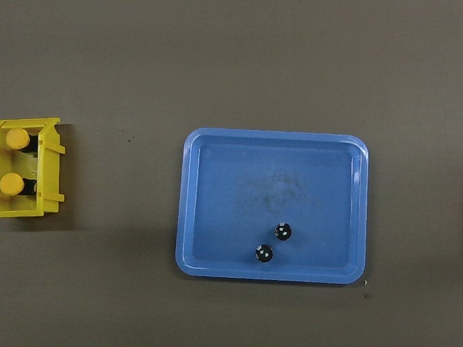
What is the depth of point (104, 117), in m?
0.873
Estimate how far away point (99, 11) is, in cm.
89.1
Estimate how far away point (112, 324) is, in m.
0.829
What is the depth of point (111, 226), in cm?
84.6
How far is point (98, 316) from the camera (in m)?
0.824
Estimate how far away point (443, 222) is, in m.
0.846
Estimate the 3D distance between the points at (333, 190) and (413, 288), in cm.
22.8
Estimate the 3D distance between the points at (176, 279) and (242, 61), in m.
0.424
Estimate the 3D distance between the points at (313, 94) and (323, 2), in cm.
18.2
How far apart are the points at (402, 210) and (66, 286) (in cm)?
62.1
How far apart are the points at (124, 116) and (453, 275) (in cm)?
67.6
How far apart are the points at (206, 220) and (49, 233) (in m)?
0.285
